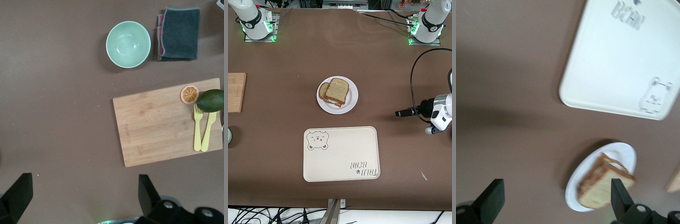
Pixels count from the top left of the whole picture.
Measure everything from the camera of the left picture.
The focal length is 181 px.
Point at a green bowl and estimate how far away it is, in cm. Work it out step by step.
Location: (128, 44)
Endpoints: (128, 21), (128, 68)
Span in the image = 68 - 21 = 47 px
Physical span ≈ 12.1 cm
Depth = focal length × physical span / span in the image = 181 × 12.1 / 47 = 46.6 cm
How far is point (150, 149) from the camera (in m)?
0.592
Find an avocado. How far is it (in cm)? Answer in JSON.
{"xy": [213, 100], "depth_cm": 49.6}
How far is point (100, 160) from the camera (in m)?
0.613
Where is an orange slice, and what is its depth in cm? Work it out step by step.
Location: (190, 94)
Endpoints: (179, 94), (199, 94)
Span in the image = 199 - 179 = 20 px
Physical span ≈ 5.9 cm
Depth = focal length × physical span / span in the image = 181 × 5.9 / 20 = 53.4 cm
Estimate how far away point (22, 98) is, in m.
0.566
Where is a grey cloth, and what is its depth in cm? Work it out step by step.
Location: (177, 33)
Endpoints: (156, 33), (198, 34)
Span in the image = √((198 - 156)² + (34 - 33)²) = 42 px
Physical span ≈ 11.9 cm
Depth = focal length × physical span / span in the image = 181 × 11.9 / 42 = 51.3 cm
